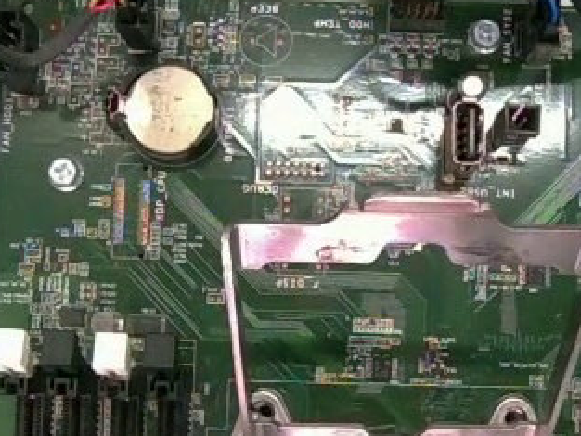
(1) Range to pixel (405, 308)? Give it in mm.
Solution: Roughly 163 millimetres from the viewpoint.
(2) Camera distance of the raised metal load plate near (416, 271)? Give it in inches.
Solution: 6.5 inches.
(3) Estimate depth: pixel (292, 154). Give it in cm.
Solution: The camera is 17.1 centimetres from pixel (292, 154).
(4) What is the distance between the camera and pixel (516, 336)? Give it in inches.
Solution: It's about 6.3 inches away.
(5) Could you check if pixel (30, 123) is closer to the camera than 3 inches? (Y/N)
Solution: N
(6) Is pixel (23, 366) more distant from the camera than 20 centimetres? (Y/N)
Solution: N
